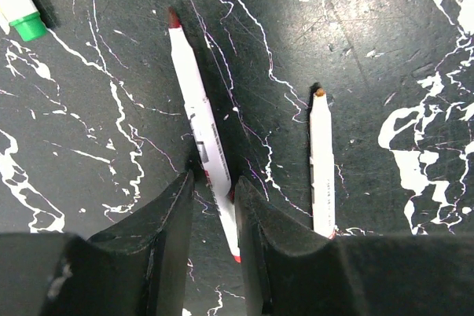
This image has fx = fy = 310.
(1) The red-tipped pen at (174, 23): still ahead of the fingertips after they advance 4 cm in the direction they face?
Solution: no
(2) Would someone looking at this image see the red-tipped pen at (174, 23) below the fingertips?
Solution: no
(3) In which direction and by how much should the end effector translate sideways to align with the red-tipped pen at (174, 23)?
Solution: 13 mm to the left
